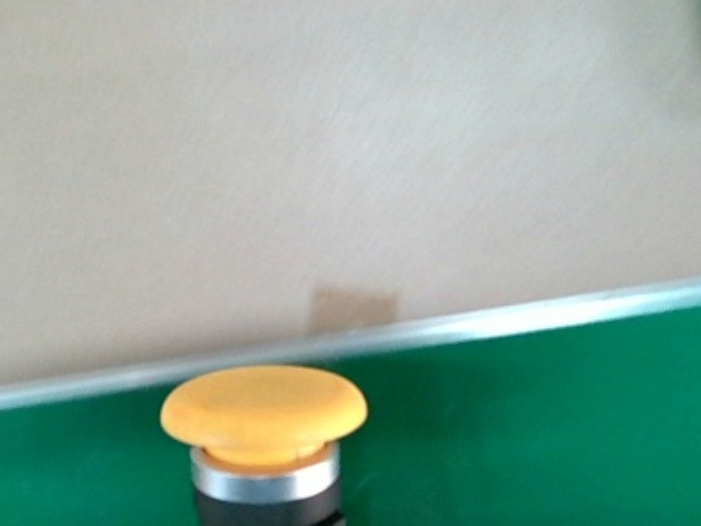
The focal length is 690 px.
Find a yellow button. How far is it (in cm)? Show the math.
Position in the image: (271, 415)
Edge pixels: (161, 418), (364, 418)
Size in pixels = 364 − 161 = 203 px
Actual size ≈ 3.9 cm
Distance from the camera = focal length × actual size ÷ size in pixels = 690 × 3.9 ÷ 203 = 13.3 cm
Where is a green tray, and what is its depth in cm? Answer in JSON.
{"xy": [640, 498], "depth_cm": 16.2}
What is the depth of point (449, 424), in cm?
16.3
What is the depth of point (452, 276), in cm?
22.8
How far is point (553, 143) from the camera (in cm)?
21.9
